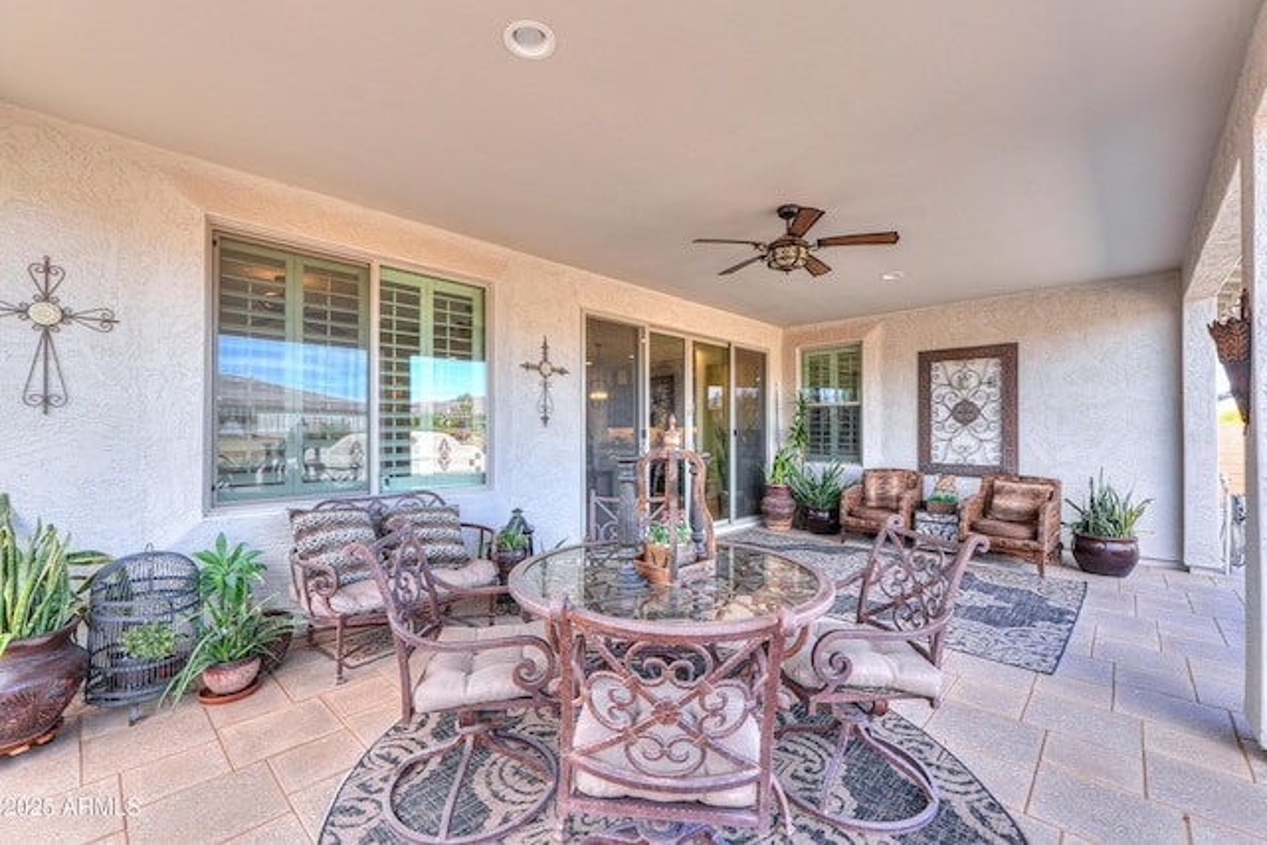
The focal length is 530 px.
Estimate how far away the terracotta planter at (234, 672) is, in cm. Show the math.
Endpoints: (201, 680), (261, 665)
Physical size ~ 28.1 cm
Apparent size = sqrt((261 - 201)**2 + (680 - 665)**2) = 62 px
Distance = focal length * physical size / apparent size = 530 * 28.1 / 62 = 240.2 cm
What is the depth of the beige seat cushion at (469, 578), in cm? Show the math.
Endpoints: (433, 575), (497, 566)
Physical size ~ 38.2 cm
Apparent size = sqrt((497 - 433)**2 + (575 - 566)**2) = 65 px
Distance = focal length * physical size / apparent size = 530 * 38.2 / 65 = 311.5 cm
